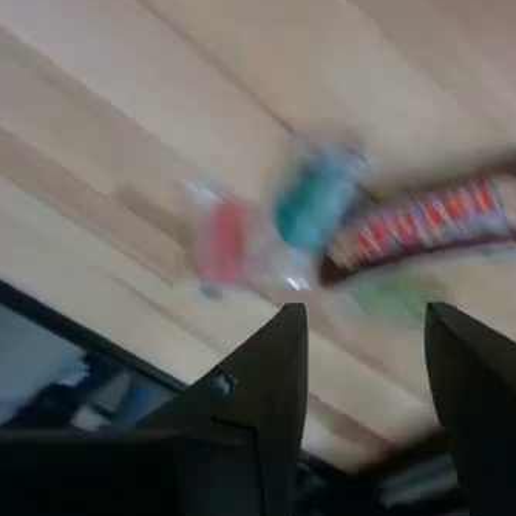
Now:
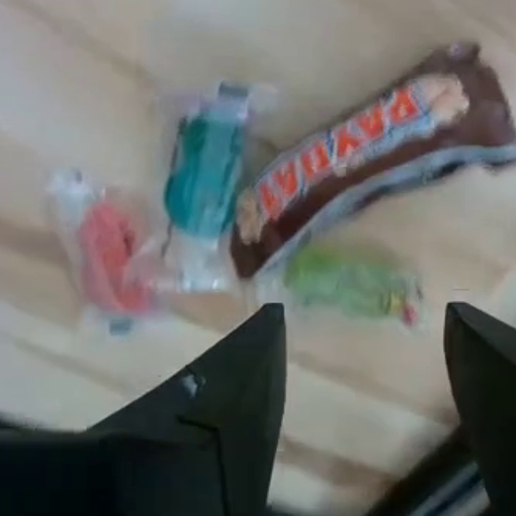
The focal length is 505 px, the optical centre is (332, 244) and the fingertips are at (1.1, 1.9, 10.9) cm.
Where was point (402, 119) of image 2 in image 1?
[481, 211]
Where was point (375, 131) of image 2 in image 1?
[457, 213]
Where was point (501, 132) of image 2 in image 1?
out of view
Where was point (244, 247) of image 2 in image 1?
[334, 268]
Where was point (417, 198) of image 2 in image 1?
[478, 264]
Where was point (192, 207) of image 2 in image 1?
[296, 226]
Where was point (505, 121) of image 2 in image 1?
out of view
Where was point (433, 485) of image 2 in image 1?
[423, 456]
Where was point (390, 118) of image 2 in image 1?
[471, 206]
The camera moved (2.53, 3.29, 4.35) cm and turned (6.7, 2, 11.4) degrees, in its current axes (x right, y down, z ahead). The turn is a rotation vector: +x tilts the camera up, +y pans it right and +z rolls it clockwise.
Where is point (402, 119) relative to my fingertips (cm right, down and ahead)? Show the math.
Same point in image 1: (481, 211)
Lens distortion: small
Corrected for the turn = (481, 211) rotated by (-6.7, -2, -11.4) degrees = (458, 243)
Shift in y = 243 - 119 = 124 px
Pixels from centre = 243 - 244 = -1 px
Depth = (focal length * move down - pixels from centre * move ahead) / shift = (505 * 3.29 - (-1) * 4.35) / 124 = (1661.45 - (-4.35)) / 124 = 1665.8 / 124 = 13.4 cm
Right of the camera = (x - centre x) * depth / focal length = (402 - 332) * 13.4 / 505 = 1.9 cm
Down from the camera = (y - centre y) * depth / focal length = (119 - 244) * 13.4 / 505 = -3.3 cm
Offset = (right, down, depth) - fingertips = (1.9, -3.3, 13.4) - (1.1, 1.9, 10.9) = (0.8, -5.2, 2.5) cm
Would the fingertips close on that exact spot? no
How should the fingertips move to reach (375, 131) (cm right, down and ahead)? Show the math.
Same point in image 1: (457, 213)
Lens distortion: small
Corrected for the turn = (457, 213) rotated by (-6.7, -2, -11.4) degrees = (436, 250)
Shift in y = 250 - 131 = 119 px
Pixels from centre = 250 - 244 = 6 px
Depth = (focal length * move down - pixels from centre * move ahead) / shift = (505 * 3.29 - 6 * 4.35) / 119 = (1661.45 - 26.1) / 119 = 1635.35 / 119 = 13.7 cm
Right of the camera = (x - centre x) * depth / focal length = (375 - 332) * 13.7 / 505 = 1.2 cm
Down from the camera = (y - centre y) * depth / focal length = (131 - 244) * 13.7 / 505 = -3.1 cm
Offset = (right, down, depth) - fingertips = (1.2, -3.1, 13.7) - (1.1, 1.9, 10.9) = (0.1, -5.0, 2.8) cm
Would the fingertips close on that exact spot? no
